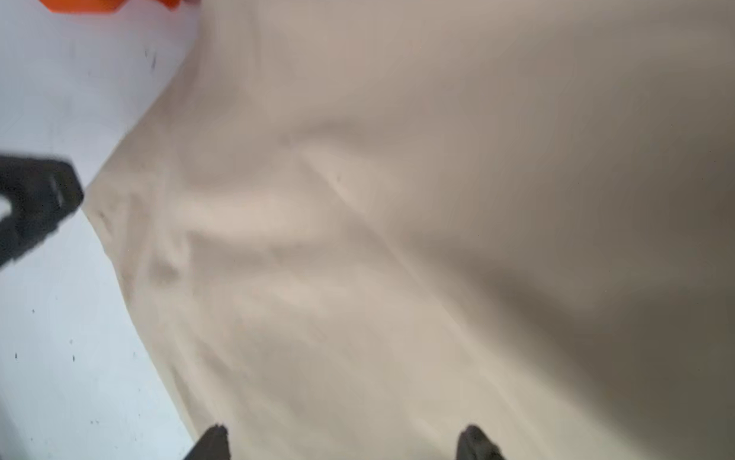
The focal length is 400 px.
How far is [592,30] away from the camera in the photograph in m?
0.133

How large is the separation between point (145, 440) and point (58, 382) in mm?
106

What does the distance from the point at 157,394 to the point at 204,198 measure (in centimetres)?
12.2

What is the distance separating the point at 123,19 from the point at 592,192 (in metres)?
0.284

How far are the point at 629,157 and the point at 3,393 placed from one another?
460 millimetres

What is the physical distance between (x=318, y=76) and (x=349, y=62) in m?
0.015

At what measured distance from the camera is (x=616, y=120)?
0.131 metres

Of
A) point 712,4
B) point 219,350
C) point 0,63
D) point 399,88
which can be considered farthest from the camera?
point 0,63

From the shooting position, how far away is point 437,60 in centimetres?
15.5

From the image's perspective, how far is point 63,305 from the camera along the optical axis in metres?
0.280

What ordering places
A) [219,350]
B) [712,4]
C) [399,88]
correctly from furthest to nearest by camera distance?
[219,350]
[399,88]
[712,4]

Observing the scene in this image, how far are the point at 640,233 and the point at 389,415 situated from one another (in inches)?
4.28

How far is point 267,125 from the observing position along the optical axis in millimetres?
183

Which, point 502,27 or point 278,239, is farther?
point 278,239

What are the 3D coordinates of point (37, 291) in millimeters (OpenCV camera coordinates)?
(-259, 44, 298)

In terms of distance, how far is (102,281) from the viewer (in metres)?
0.258

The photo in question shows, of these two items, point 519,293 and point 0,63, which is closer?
point 519,293

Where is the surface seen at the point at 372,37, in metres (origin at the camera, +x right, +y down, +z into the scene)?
(0.002, -0.076, 0.166)

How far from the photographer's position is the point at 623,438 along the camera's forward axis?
132 millimetres

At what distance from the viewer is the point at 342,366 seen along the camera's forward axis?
172 mm

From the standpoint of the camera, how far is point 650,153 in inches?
5.00

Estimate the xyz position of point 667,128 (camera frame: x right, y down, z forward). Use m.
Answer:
(0.090, -0.029, 0.125)
